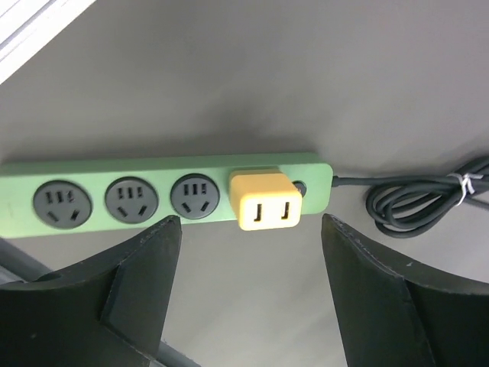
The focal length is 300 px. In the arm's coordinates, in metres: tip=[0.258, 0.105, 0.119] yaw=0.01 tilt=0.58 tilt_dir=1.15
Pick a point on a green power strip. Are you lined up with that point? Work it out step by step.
Green power strip: pixel (21, 179)
Spot straight below the gripper: (232, 190)
Error right in the image ~ -0.132 m
Error up in the image ~ 0.008 m
Image right, in the arm's axes = (cos(yaw), sin(yaw)) = (cos(0.01), sin(0.01)) = (1.000, 0.010)
Image up, in the arm's axes = (-sin(yaw), cos(yaw)) = (-0.010, 1.000)
Move = error right * image right + error up * image up = -0.132 * (1.000, 0.010) + 0.008 * (-0.010, 1.000) = (-0.132, 0.007) m
Target = tip + move = (0.258, 0.105) + (-0.132, 0.007) = (0.126, 0.112) m
Length of the move = sqrt((-0.132)**2 + 0.007**2) = 0.132 m
Lined up (within 0.02 m)? 0.132 >= 0.02, so no
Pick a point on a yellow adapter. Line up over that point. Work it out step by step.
Yellow adapter: pixel (265, 200)
Spot straight below the gripper: (232, 190)
Error right in the image ~ 0.017 m
Error up in the image ~ -0.003 m
Image right, in the arm's axes = (cos(yaw), sin(yaw)) = (cos(0.01), sin(0.01)) = (1.000, 0.010)
Image up, in the arm's axes = (-sin(yaw), cos(yaw)) = (-0.010, 1.000)
Move = error right * image right + error up * image up = 0.017 * (1.000, 0.010) + (-0.003) * (-0.010, 1.000) = (0.017, -0.003) m
Target = tip + move = (0.258, 0.105) + (0.017, -0.003) = (0.275, 0.102) m
Length of the move = sqrt(0.017**2 + (-0.003)**2) = 0.017 m
Already lined up (within 0.02 m)? 0.017 < 0.02, so yes
